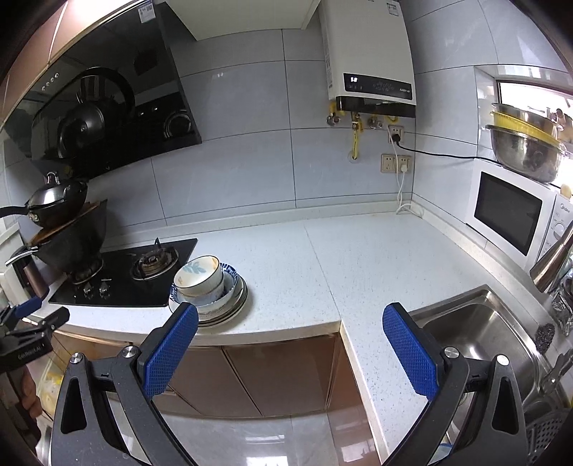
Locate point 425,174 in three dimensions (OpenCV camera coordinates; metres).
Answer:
(0.640, -0.308, 0.836)

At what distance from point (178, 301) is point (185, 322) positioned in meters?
0.41

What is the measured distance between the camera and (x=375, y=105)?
2.095 ft

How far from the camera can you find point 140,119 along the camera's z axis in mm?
594

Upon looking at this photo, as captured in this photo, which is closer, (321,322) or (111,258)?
(321,322)

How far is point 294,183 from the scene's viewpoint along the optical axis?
899 millimetres

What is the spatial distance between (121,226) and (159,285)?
21.70 inches

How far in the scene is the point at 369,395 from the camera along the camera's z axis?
0.952 ft

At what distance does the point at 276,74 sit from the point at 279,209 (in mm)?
580

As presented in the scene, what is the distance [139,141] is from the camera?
0.65 m

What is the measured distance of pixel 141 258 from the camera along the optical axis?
29.86 inches

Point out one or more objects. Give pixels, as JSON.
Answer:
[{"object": "white water heater", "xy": [369, 54]}, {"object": "steel sink", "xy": [480, 333]}, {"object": "microwave", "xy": [509, 212]}]

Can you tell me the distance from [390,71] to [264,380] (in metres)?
1.15

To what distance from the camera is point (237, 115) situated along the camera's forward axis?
73.6cm

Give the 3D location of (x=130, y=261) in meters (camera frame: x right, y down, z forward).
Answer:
(-0.652, 0.085, 0.745)

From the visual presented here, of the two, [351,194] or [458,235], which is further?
[351,194]

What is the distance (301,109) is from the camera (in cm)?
75.0

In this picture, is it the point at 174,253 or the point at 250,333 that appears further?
the point at 174,253
